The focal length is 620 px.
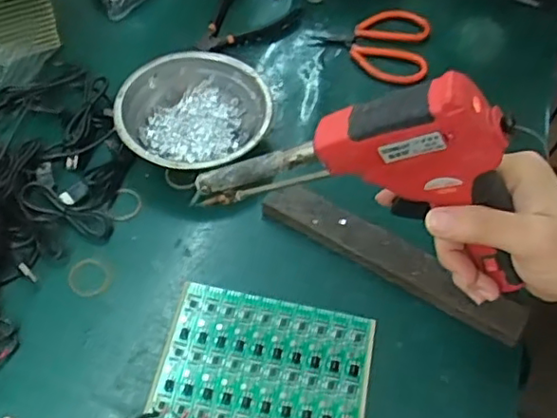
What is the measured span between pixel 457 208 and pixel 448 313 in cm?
14.2

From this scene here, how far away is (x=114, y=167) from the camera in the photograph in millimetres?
514

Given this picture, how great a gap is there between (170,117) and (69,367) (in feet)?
0.744

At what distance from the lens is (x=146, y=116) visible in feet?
1.771

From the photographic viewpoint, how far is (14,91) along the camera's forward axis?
0.540 meters

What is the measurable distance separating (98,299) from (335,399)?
7.26 inches

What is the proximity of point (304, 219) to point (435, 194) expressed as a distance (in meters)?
0.164

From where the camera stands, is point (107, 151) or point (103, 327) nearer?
point (103, 327)

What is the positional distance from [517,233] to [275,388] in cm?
19.3

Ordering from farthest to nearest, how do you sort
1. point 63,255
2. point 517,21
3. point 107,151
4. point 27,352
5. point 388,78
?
point 517,21, point 388,78, point 107,151, point 63,255, point 27,352

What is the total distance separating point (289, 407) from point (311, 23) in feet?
1.240

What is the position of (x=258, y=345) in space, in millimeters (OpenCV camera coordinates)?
(-14, 96, 439)

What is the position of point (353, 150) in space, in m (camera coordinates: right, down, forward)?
(0.038, -0.030, 0.319)

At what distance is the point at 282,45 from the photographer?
60.7cm

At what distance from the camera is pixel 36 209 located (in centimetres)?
48.1

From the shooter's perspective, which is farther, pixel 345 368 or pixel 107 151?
pixel 107 151

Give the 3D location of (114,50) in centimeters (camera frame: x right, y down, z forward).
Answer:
(-19.1, -18.4, 72.0)

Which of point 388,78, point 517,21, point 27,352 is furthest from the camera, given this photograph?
point 517,21

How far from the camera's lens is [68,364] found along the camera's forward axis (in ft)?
1.405

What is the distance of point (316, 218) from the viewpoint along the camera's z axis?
1.589 feet

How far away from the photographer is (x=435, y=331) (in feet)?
1.473

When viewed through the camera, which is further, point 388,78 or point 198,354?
point 388,78

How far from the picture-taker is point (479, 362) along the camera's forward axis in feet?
1.442
